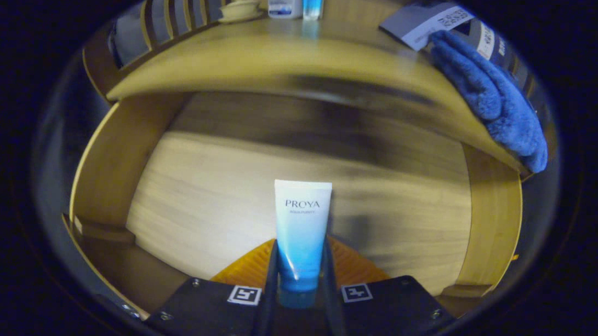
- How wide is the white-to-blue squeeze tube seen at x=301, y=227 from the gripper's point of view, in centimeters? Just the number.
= 3.6
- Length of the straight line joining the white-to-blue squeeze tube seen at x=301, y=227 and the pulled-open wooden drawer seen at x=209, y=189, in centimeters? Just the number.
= 11.7
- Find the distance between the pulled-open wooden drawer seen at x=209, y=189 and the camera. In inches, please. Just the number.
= 7.0
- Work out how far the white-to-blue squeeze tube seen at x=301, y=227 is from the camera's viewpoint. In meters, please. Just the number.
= 0.123
